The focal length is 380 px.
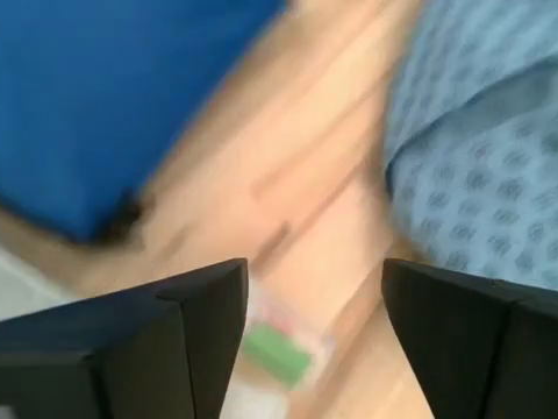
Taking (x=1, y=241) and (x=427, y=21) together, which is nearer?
(x=1, y=241)

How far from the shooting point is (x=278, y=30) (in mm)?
251

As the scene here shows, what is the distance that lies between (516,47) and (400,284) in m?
0.159

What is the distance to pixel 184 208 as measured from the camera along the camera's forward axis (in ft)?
0.700

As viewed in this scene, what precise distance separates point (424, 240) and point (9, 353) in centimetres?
18.1

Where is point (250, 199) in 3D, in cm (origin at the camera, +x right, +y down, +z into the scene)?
(-1.6, -0.6, 21.9)

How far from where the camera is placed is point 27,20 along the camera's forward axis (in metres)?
0.158

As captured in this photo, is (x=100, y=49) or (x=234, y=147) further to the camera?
(x=234, y=147)

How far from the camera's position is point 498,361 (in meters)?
0.062

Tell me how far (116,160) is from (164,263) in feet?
0.199

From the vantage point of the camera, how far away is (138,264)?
203 millimetres

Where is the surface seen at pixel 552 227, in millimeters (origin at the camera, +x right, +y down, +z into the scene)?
(123, 8, 166)

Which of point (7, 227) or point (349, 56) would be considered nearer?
point (7, 227)

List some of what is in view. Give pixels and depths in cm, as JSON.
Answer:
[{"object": "green-labelled vial", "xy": [280, 356], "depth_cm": 17.3}]

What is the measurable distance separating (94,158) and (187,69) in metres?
0.065

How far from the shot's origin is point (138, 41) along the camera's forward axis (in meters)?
0.178

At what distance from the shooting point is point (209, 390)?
0.074 meters

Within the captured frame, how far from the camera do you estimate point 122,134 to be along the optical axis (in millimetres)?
177
